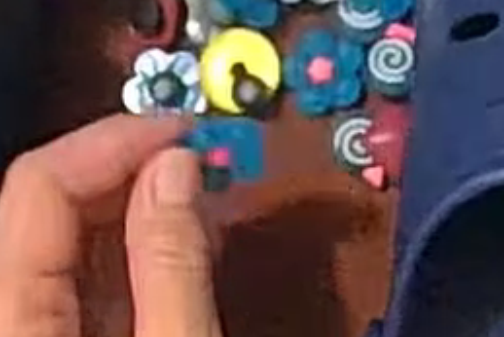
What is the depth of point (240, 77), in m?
0.40
